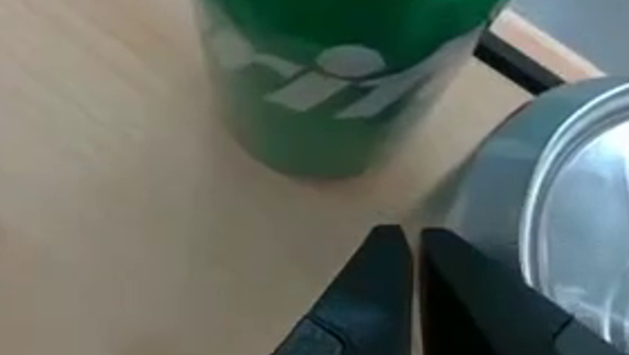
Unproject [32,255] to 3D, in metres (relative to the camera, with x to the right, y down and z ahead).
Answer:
(-0.080, 0.022, 0.214)

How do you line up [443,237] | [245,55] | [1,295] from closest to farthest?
1. [443,237]
2. [245,55]
3. [1,295]

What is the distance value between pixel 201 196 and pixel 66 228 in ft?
0.129

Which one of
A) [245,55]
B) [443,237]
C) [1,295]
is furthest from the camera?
[1,295]

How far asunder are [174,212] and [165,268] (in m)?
0.016

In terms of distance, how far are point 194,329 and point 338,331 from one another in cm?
14.7

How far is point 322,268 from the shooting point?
0.216 metres

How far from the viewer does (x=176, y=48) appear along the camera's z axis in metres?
0.228

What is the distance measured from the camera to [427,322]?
0.315 feet

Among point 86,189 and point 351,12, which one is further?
point 86,189

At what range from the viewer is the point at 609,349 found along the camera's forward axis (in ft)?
0.221

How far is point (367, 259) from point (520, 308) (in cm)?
2.1

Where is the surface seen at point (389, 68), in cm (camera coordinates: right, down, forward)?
(1.3, -1.9, 12.5)

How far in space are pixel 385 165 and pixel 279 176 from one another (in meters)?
0.032

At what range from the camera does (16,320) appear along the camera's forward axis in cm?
21.0

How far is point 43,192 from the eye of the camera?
0.713 feet

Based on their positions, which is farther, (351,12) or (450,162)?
(450,162)

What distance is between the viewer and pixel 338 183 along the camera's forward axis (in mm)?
221

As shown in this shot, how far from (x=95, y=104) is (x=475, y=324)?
0.174 m

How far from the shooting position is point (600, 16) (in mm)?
1174

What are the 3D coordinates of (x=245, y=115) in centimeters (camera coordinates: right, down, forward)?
(-1.7, -1.5, 18.1)

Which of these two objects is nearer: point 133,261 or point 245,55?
point 245,55

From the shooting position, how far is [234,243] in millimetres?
217
